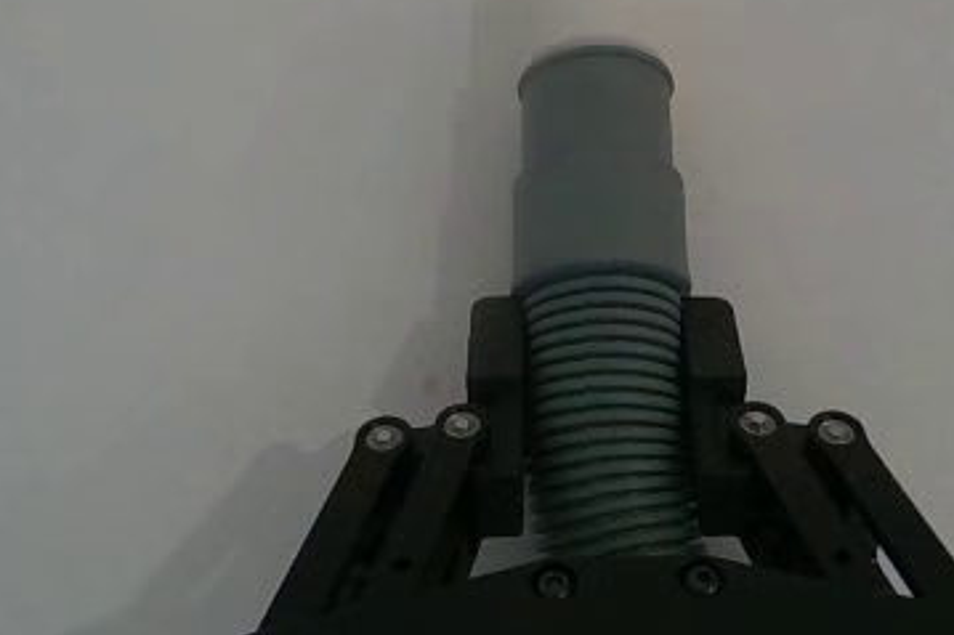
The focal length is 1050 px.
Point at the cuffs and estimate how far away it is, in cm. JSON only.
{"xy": [604, 150], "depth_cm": 15.0}
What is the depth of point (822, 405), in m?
0.139
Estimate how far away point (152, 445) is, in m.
0.123
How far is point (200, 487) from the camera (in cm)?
12.2
